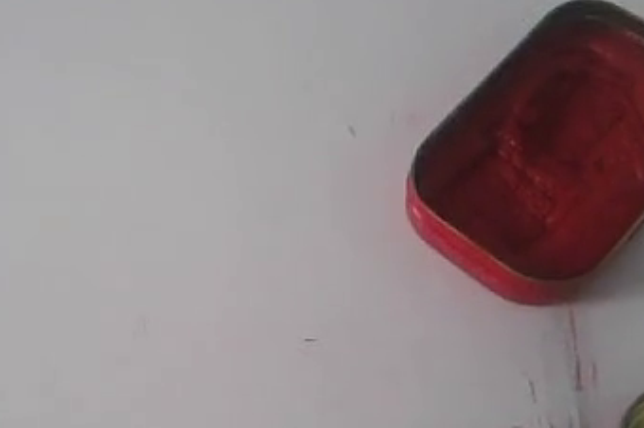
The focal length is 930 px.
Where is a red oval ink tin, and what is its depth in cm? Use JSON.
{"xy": [565, 148], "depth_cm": 37.9}
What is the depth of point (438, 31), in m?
0.418
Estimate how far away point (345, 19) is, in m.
0.423
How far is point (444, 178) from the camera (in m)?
0.371
